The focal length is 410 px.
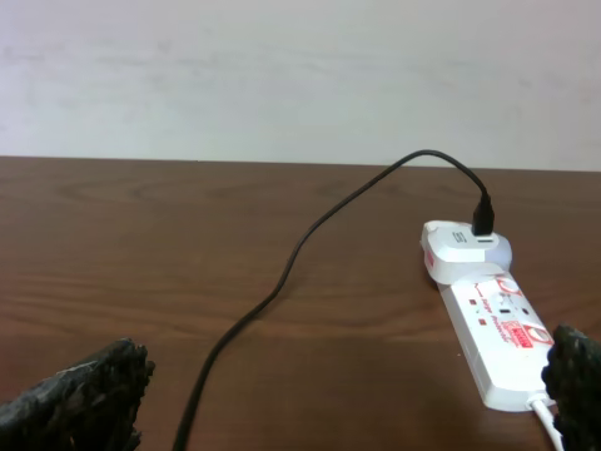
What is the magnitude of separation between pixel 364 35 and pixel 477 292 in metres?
0.372

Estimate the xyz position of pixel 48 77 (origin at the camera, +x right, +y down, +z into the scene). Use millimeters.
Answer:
(-344, -204, 582)

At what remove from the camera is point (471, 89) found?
555 mm

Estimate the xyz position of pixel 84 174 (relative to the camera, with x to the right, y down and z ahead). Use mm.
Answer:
(-300, -71, 592)

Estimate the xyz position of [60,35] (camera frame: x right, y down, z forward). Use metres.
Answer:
(-0.312, -0.248, 0.554)

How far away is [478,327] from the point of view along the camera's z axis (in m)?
0.298

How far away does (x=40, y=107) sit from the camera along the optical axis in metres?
0.605

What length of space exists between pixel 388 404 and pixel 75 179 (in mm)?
512

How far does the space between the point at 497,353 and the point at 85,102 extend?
0.608 metres

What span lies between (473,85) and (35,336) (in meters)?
0.576

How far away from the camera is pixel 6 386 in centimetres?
29.5

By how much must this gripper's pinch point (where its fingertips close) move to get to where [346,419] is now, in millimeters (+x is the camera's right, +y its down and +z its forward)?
(22, 92, 169)

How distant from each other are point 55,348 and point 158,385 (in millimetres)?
93

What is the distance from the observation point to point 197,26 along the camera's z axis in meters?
0.538

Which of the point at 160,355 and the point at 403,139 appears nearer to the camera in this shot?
the point at 160,355

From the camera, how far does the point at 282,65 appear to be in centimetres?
55.6

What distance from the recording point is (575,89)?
1.789 ft

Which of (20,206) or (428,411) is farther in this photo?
(20,206)

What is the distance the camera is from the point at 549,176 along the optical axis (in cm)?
59.1

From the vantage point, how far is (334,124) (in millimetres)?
594

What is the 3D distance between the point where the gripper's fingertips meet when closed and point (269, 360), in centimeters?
22.5

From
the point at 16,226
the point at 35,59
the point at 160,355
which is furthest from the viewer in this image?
the point at 35,59

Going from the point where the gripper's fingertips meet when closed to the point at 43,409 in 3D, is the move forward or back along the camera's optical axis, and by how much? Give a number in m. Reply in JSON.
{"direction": "back", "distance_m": 0.025}

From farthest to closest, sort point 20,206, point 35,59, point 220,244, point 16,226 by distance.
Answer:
1. point 35,59
2. point 20,206
3. point 16,226
4. point 220,244

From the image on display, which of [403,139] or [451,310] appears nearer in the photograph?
[451,310]

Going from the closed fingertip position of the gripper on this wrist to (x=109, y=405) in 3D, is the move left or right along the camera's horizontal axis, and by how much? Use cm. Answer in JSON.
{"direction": "left", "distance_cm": 4.6}

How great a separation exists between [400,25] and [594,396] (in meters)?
0.541
